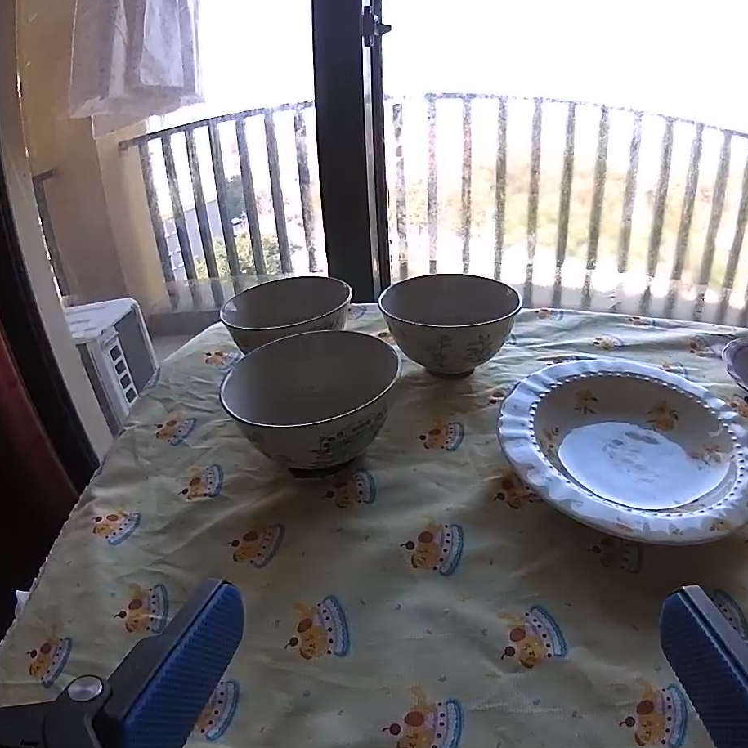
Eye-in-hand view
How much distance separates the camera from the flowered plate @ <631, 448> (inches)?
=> 14.7
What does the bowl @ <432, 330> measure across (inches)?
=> 4.0
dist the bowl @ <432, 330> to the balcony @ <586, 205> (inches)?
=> 18.4
